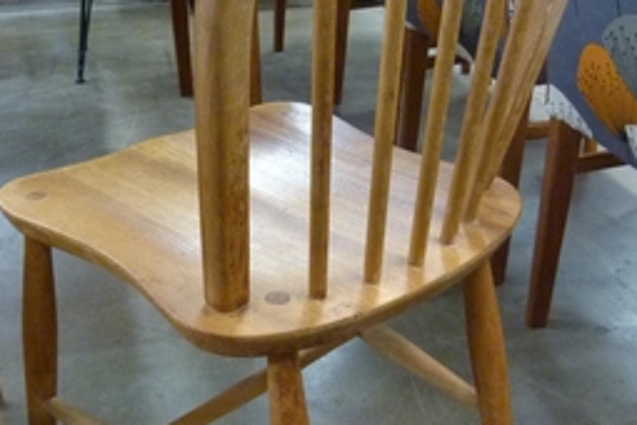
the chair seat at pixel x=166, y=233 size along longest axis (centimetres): 41.5
